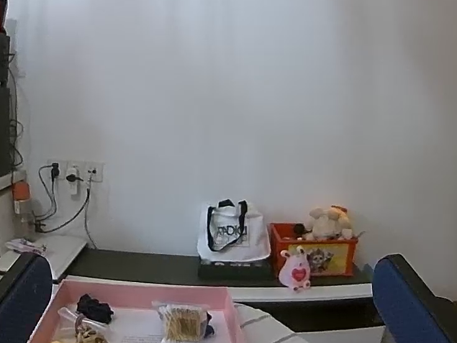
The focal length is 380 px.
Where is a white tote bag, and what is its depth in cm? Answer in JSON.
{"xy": [233, 230], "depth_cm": 149.7}
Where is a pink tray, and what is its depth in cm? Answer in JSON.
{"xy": [119, 295], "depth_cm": 61.1}
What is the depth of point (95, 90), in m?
1.569
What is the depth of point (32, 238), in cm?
152.2
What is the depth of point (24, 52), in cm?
155.2
